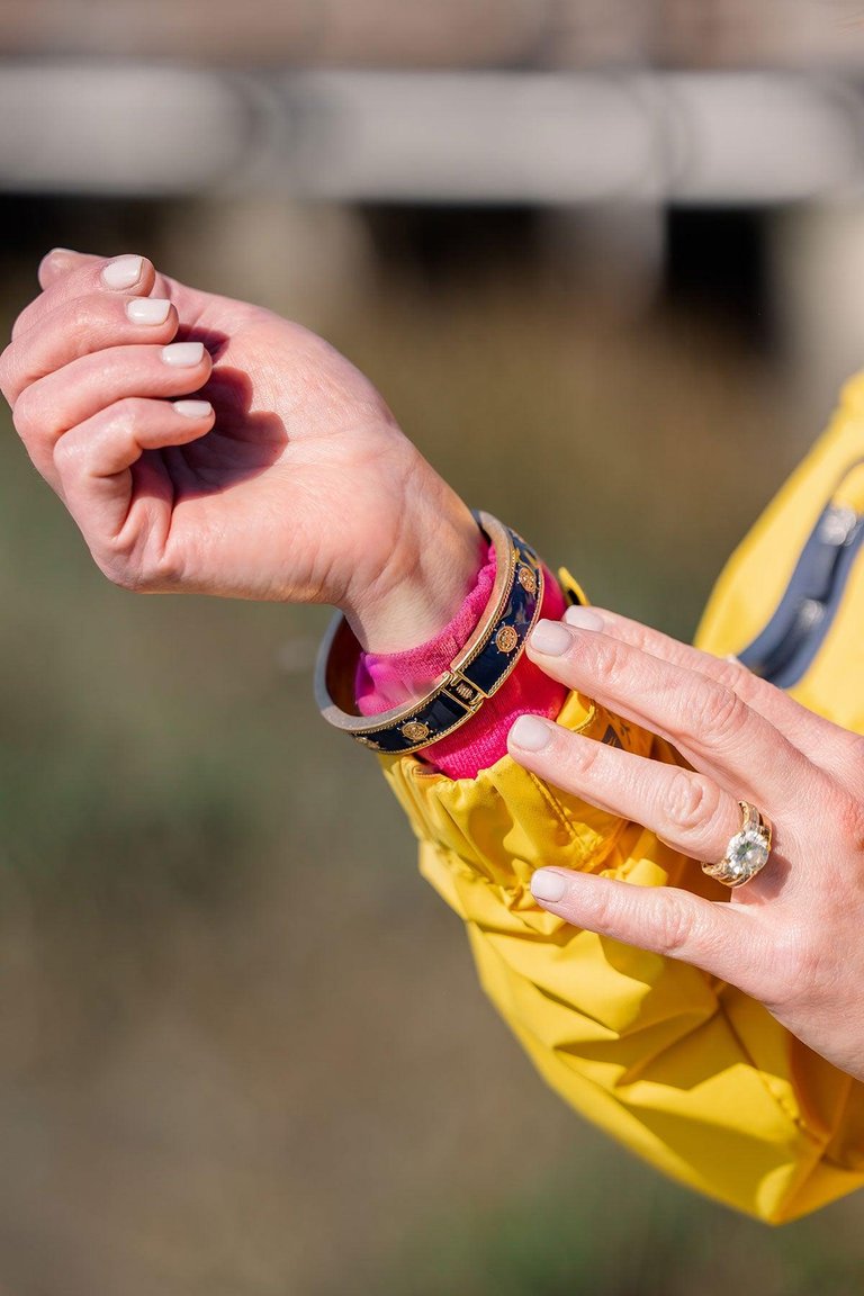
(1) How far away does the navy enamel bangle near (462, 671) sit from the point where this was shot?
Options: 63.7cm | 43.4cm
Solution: 43.4cm
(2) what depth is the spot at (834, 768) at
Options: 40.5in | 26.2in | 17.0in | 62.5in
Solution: 17.0in
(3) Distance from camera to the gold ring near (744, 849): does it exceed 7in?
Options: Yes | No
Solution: Yes
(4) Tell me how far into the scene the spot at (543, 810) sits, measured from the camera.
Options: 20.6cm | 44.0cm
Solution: 44.0cm
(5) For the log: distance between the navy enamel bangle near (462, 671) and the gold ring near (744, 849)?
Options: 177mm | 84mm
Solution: 84mm
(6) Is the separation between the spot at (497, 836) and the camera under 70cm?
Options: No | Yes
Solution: Yes
